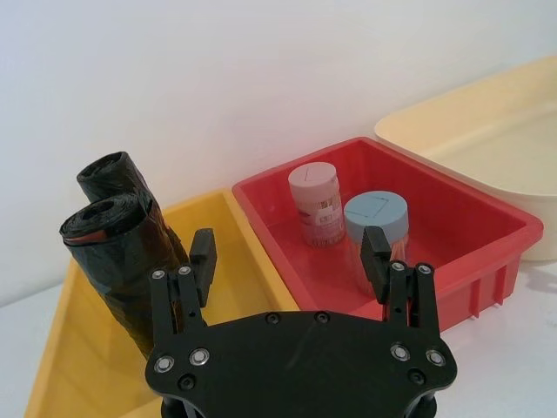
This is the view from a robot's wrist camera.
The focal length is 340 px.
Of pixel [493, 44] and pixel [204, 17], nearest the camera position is pixel [204, 17].
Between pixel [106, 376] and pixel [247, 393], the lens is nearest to pixel [247, 393].
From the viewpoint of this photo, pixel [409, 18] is 45.7cm away.
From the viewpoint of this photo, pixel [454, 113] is 47.1cm away.
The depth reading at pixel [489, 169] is 42.5cm.
